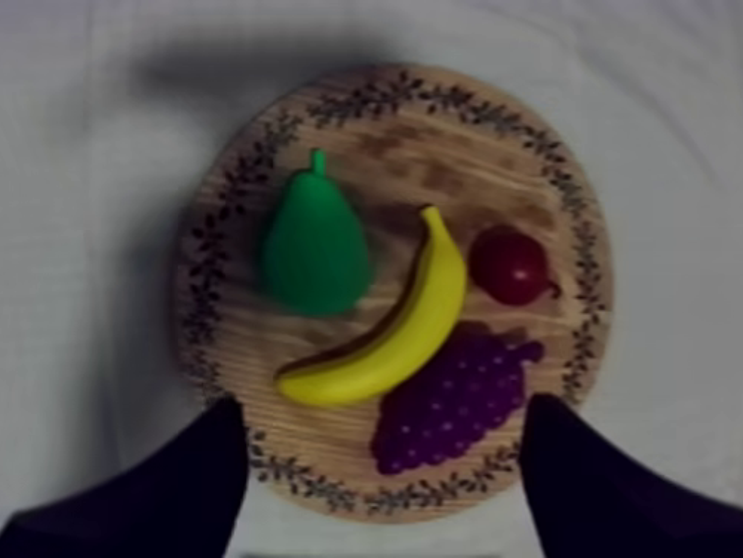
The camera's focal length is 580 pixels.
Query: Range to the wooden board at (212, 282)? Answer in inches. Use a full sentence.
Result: From the lens, the wooden board at (212, 282) is about 12.8 inches away.
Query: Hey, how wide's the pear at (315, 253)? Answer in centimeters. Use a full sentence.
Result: The pear at (315, 253) measures 5.7 centimeters across.
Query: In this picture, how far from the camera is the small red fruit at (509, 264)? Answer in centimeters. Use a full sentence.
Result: The small red fruit at (509, 264) has a depth from the camera of 35.2 centimeters.
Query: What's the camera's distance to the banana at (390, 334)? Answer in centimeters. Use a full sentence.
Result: In this image, the depth of the banana at (390, 334) is roughly 34.3 centimeters.
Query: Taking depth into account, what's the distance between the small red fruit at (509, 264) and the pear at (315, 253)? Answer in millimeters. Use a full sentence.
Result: The pear at (315, 253) lies at a distance from the small red fruit at (509, 264) of about 121 millimeters.
